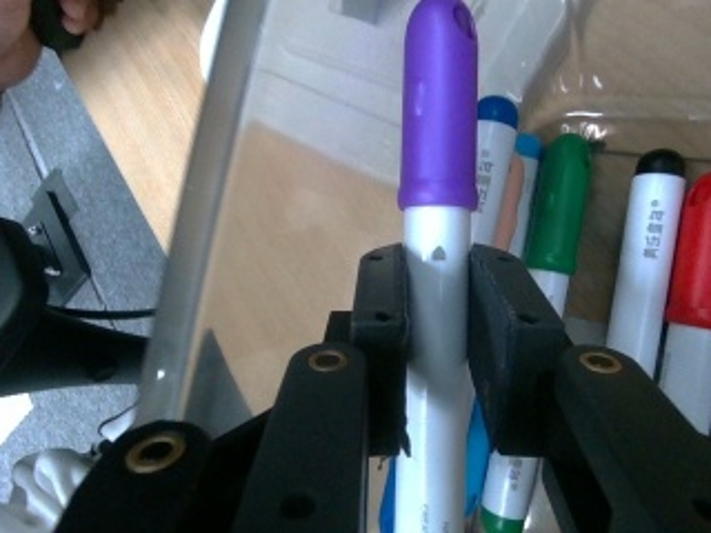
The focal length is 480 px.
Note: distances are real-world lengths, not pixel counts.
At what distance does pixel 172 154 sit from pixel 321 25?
0.108 metres

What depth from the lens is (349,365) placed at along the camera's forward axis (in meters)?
0.071

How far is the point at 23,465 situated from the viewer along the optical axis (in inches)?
13.18

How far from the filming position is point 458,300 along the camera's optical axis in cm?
9.6

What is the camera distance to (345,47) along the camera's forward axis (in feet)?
0.705

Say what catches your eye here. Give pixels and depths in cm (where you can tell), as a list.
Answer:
- clear plastic box (218, 200)
- purple cap (441, 123): 9.6 cm

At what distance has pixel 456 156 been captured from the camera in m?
0.096

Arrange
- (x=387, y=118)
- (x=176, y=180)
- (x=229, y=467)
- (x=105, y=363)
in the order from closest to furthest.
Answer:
(x=229, y=467)
(x=387, y=118)
(x=176, y=180)
(x=105, y=363)

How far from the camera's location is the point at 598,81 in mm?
170

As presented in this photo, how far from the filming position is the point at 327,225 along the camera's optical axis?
0.217m

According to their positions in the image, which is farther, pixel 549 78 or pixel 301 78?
pixel 301 78

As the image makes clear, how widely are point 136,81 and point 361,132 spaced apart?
160mm

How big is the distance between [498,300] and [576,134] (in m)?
0.120

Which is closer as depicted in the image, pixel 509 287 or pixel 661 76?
pixel 509 287

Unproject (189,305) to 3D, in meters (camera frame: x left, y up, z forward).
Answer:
(0.025, -0.006, 0.075)

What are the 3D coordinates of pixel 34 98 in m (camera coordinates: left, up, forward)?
(0.939, 0.493, 1.473)

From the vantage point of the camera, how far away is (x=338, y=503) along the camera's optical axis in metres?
0.049

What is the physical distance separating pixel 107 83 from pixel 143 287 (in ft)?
3.150
